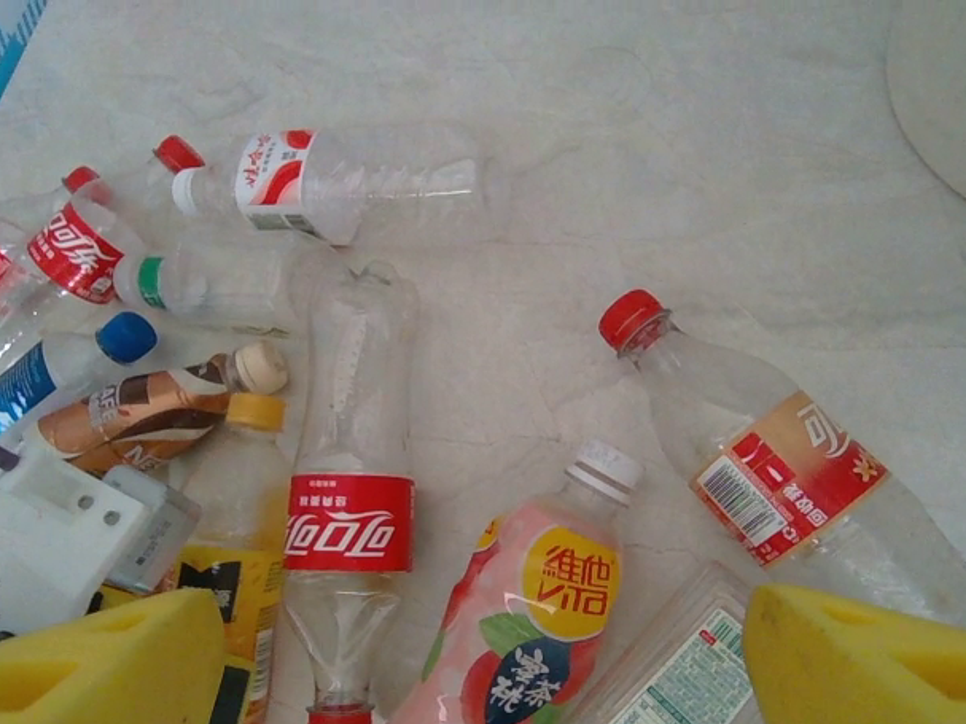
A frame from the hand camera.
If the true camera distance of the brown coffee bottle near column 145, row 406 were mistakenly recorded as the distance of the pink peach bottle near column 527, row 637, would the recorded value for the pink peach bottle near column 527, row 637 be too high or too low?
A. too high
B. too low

A

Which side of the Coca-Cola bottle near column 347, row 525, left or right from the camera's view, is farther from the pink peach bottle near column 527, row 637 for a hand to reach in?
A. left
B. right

A

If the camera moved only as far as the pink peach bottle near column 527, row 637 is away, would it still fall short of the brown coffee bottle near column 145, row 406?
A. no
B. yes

B

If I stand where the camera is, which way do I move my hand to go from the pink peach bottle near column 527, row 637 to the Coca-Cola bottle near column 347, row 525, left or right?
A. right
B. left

B

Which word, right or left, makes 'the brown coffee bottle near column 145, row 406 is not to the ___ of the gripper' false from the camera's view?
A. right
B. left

B

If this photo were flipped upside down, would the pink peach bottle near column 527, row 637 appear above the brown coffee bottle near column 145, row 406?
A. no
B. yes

B

